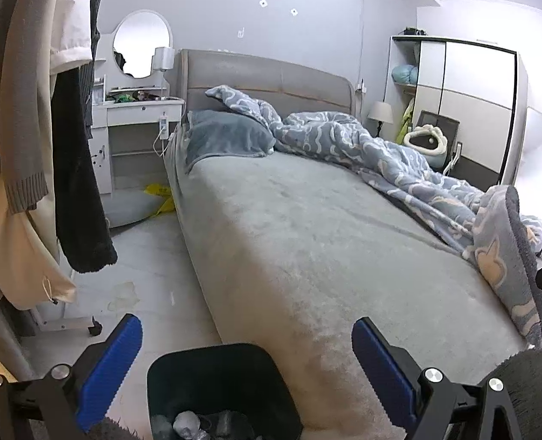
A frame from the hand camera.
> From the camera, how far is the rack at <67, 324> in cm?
Roughly 58.8 centimetres.
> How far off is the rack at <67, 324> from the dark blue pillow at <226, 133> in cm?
Roughly 100.9 centimetres in a straight line.
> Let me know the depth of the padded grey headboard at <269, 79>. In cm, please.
Maybe 181.1 centimetres.
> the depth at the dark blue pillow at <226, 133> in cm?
It's roughly 115.0 centimetres from the lens.
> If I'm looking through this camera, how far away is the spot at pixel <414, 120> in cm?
225.6 centimetres or so.
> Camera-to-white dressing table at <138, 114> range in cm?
Around 138.0 centimetres.
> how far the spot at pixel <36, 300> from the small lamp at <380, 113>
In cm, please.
Approximately 284.4 centimetres.
